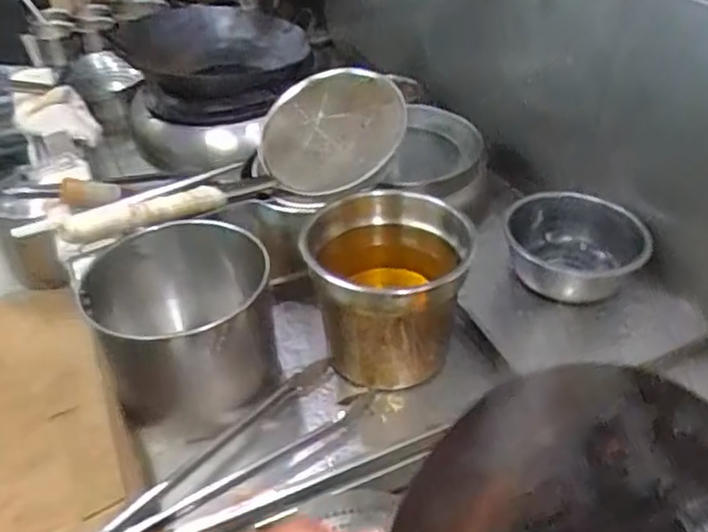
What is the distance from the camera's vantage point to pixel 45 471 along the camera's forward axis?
180.3 cm

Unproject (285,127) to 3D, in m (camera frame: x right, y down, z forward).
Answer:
(-0.120, -0.244, 1.201)

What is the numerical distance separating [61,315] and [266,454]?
157.4 cm

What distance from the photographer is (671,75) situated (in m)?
1.139

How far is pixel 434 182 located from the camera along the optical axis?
1.261 meters

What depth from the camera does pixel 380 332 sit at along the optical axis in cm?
87.9

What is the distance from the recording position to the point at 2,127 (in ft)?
7.347

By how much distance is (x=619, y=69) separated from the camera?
1.220 metres

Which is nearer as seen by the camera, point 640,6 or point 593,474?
point 593,474

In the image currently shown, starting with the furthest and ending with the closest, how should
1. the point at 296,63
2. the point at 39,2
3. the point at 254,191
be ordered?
1. the point at 39,2
2. the point at 296,63
3. the point at 254,191

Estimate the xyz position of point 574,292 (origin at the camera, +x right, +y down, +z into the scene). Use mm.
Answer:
(361, 43, 1084)

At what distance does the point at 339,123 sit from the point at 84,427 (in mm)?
1176

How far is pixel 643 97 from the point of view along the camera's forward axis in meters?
1.213

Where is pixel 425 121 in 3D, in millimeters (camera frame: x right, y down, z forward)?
(154, -310, 1443)

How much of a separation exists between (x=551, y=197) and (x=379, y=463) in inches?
23.08

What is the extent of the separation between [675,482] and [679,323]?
0.499m

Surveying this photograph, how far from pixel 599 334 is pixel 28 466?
1542mm

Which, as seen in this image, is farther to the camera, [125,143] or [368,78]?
[125,143]

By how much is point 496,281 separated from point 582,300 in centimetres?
15.3

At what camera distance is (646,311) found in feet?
3.549

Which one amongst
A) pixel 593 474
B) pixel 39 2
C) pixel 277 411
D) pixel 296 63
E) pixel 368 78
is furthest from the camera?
pixel 39 2

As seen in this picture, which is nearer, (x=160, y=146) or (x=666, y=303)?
(x=666, y=303)

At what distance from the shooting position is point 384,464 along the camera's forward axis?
0.860 metres
